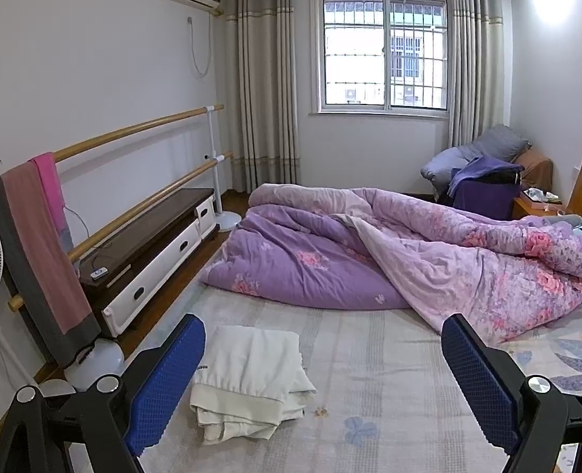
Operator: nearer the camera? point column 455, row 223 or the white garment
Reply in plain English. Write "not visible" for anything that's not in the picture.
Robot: Of point column 455, row 223 and the white garment, the one in front from the camera's view is the white garment.
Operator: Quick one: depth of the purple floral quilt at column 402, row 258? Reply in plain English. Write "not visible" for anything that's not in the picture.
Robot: The purple floral quilt at column 402, row 258 is at a depth of 1.11 meters.
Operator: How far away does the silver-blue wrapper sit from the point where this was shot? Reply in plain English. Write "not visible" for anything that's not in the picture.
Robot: not visible
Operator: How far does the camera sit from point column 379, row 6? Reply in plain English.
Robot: Point column 379, row 6 appears at a camera distance of 2.73 meters.
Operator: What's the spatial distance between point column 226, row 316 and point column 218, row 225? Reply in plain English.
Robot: The actual distance between point column 226, row 316 and point column 218, row 225 is close to 1.85 meters.
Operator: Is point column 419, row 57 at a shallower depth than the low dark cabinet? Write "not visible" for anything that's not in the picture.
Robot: Nope
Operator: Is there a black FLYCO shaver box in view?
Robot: Nope
